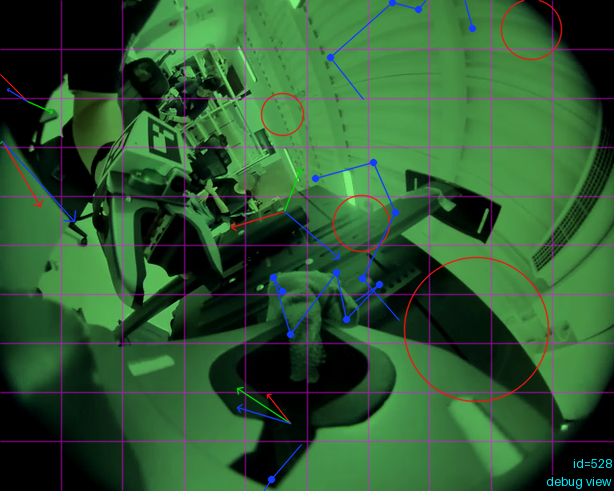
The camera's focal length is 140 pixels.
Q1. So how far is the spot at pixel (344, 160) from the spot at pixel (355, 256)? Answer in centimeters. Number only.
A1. 267.2

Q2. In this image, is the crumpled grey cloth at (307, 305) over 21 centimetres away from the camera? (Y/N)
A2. N

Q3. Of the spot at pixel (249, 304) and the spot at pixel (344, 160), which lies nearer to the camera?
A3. spot at pixel (249, 304)

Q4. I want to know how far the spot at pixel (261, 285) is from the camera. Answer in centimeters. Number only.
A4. 22.5

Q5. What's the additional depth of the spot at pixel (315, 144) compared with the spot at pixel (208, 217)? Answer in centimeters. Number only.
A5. 147.9

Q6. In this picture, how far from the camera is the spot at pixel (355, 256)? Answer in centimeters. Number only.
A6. 20.3

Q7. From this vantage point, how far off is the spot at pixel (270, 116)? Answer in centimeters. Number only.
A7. 371.3

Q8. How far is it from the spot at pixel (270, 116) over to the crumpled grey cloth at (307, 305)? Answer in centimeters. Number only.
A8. 565.7

